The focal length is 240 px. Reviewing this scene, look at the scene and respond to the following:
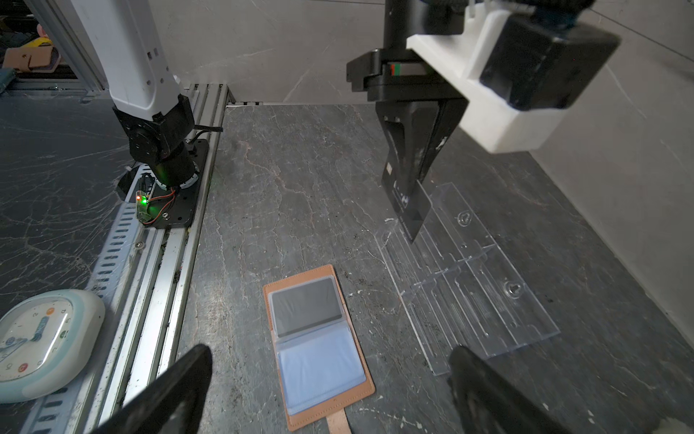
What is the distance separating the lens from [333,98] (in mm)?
706

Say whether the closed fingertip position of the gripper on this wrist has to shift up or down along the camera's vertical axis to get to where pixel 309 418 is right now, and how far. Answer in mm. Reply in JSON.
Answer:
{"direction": "down", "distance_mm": 158}

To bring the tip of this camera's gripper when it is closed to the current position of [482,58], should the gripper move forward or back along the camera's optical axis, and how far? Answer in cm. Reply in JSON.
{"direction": "forward", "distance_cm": 1.7}

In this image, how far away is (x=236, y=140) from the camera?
0.52 m

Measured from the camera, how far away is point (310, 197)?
447mm

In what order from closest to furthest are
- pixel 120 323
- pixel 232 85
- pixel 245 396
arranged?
pixel 245 396 → pixel 120 323 → pixel 232 85

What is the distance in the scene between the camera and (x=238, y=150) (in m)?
0.50

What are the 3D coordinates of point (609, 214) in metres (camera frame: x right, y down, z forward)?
(0.517, -0.004, 0.453)

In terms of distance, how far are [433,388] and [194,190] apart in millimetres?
454

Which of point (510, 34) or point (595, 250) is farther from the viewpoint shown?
point (595, 250)

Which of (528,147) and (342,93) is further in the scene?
(342,93)

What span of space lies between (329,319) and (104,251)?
0.34 m

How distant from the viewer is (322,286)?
1.129ft

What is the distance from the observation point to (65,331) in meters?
0.27

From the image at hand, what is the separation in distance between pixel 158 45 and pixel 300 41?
15.37 inches

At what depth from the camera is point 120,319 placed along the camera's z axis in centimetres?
31.0

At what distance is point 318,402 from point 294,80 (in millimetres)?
667

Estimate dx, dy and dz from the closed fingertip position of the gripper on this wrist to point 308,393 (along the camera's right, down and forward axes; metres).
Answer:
(-0.026, 0.139, 0.183)

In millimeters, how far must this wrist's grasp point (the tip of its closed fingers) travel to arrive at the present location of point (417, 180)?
160

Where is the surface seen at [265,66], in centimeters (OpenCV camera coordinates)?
(-17.3, -36.0, 62.3)

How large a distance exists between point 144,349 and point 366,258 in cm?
31.0

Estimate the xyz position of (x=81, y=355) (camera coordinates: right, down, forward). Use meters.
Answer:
(-0.276, 0.144, 0.267)

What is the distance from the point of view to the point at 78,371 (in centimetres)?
26.7

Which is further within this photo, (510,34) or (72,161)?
(72,161)

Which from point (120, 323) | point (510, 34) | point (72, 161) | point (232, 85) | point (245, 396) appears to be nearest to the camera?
point (510, 34)

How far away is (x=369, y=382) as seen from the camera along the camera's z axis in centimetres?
29.1

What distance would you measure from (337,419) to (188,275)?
265 millimetres
